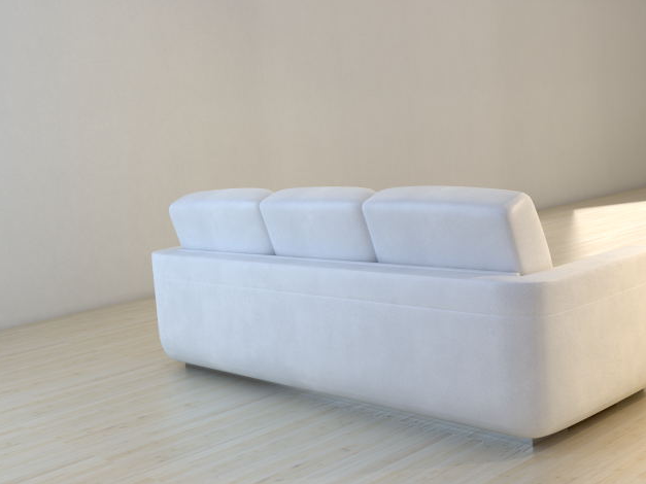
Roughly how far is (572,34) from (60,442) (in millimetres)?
8448

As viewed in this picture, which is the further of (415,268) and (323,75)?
(323,75)

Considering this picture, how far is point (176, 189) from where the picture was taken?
655 cm

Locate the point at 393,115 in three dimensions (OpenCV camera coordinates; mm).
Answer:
(621, -1128, 8220)

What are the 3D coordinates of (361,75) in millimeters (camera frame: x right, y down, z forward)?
(325, -1433, 7904)

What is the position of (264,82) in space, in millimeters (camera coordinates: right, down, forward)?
(-460, -1243, 7112)

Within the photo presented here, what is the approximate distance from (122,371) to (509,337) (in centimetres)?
216

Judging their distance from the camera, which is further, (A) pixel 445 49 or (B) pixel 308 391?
(A) pixel 445 49

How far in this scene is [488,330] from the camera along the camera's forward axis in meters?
3.00

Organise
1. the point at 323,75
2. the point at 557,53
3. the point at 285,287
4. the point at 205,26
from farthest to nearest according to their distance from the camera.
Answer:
the point at 557,53 → the point at 323,75 → the point at 205,26 → the point at 285,287

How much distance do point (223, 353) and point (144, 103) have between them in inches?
112

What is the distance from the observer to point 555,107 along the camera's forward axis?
10143 mm

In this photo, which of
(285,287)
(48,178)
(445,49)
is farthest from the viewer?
(445,49)

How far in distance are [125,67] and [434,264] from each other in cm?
363

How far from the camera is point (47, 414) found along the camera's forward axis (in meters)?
3.77

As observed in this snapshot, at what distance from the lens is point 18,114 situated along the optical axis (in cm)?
564

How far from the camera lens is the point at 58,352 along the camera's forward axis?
192 inches

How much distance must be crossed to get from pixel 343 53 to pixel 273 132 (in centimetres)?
107

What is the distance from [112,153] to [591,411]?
3.99m

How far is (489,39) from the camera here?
30.3 feet

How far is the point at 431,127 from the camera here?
8.61 metres

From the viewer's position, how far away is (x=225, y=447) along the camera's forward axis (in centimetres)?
324

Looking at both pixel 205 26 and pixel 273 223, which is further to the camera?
pixel 205 26
